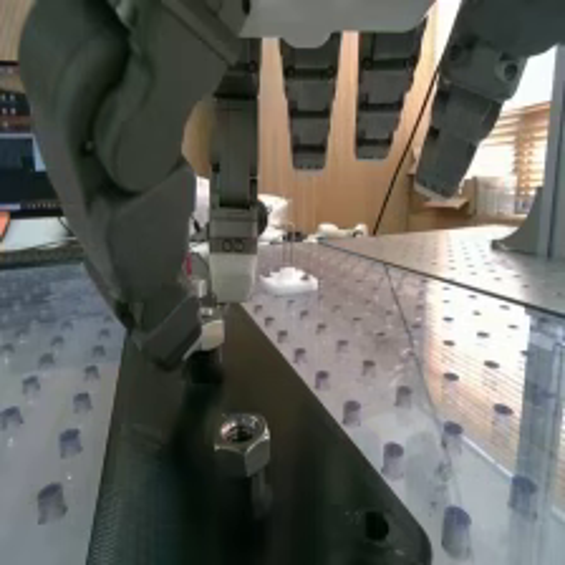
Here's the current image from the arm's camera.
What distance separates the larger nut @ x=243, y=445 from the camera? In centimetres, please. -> Depth: 7.7 cm.
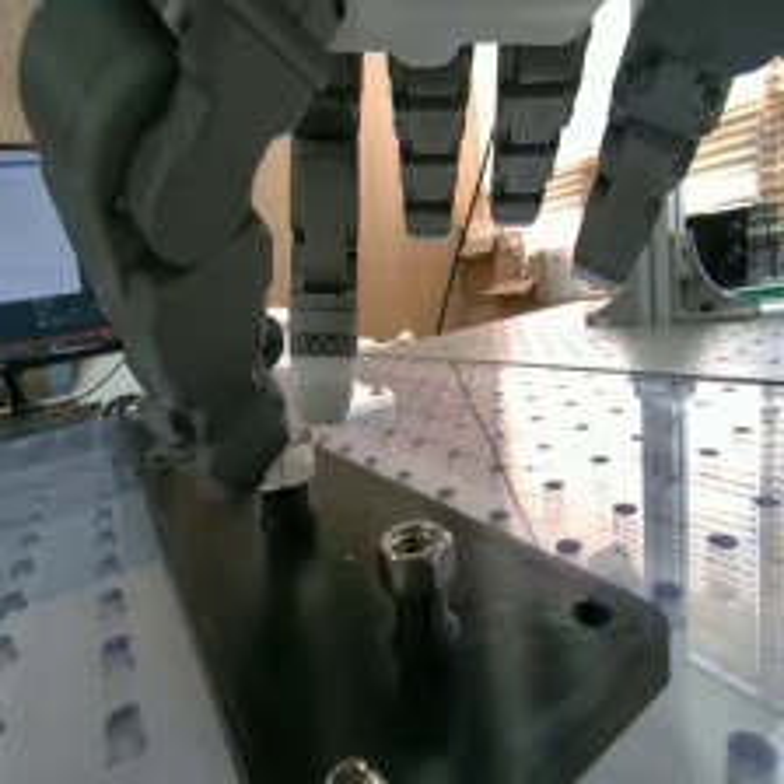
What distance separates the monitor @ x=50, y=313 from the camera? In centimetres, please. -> Depth: 90.2 cm.
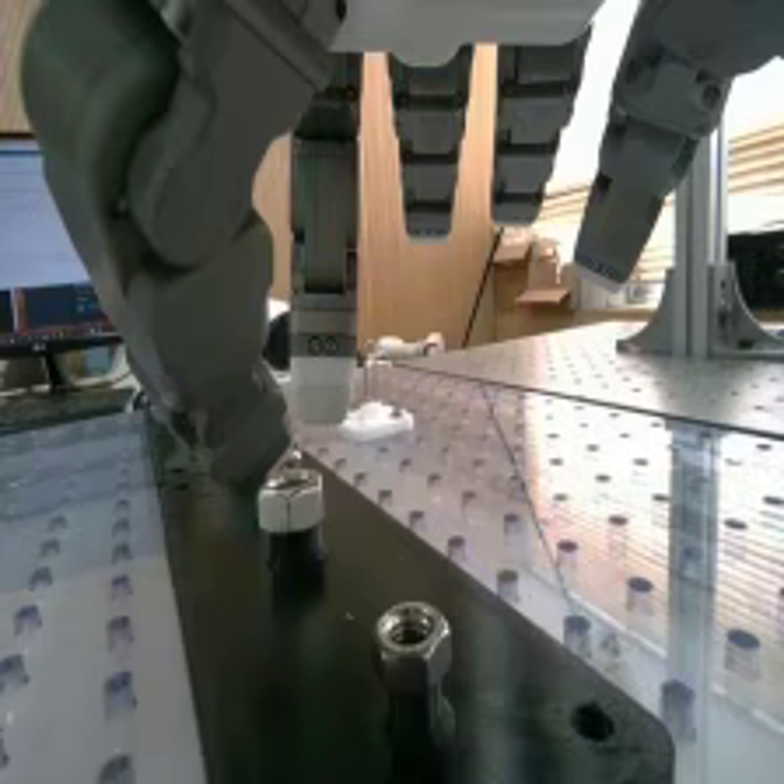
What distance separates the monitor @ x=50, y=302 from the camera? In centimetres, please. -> Depth: 91.1 cm.
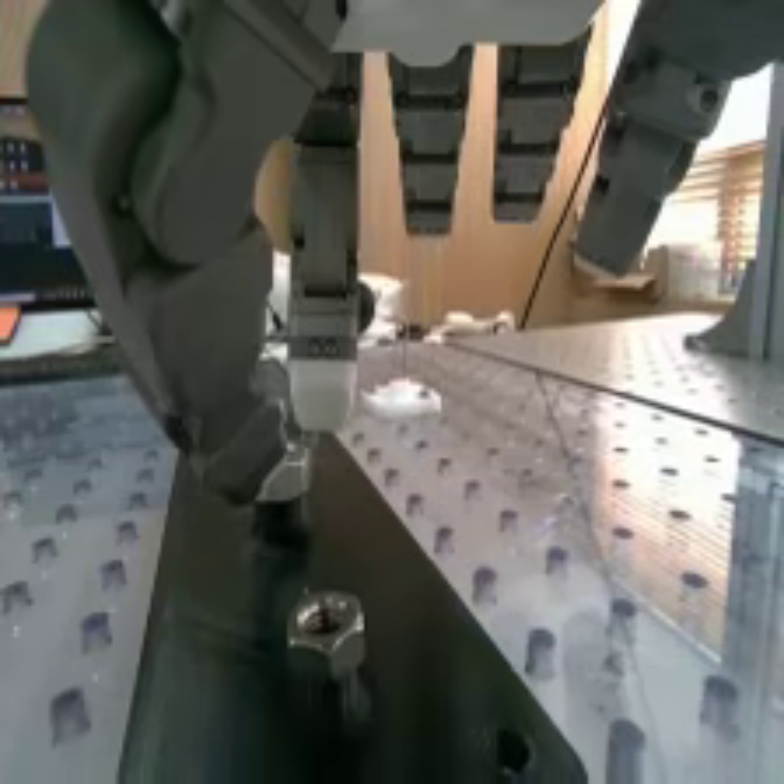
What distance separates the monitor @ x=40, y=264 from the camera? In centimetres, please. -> Depth: 95.0 cm.
